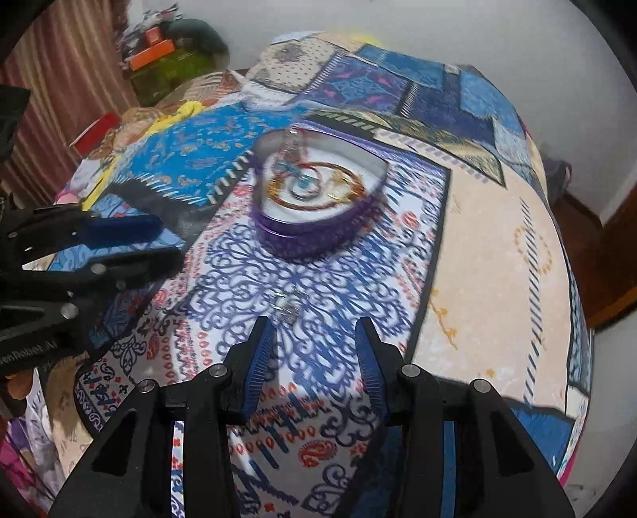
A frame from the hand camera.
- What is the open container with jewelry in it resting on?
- A patterned patchwork cloth
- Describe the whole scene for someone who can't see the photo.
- A table or similar surface is covered with a patchwork cloth in blue, cream and red patterns, and an open container of jewelry sits on it. Black gripper jaws with blue pads reach in from the bottom, and another similar gripper reaches in from the left. Behind the cloth there are a pale wall, a striped curtain and a pile of assorted items.
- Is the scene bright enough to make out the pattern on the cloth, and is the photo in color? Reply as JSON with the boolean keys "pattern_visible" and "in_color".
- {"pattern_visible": true, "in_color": true}
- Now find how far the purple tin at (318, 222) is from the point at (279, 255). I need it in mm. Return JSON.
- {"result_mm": 36}
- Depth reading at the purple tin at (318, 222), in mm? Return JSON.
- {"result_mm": 131}
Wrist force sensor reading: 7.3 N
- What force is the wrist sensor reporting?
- The wrist sensor is reporting a force of 7.3 N.
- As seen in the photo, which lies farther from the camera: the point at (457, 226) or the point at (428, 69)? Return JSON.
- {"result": "point at (428, 69)"}
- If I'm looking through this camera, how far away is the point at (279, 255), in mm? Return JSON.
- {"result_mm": 153}
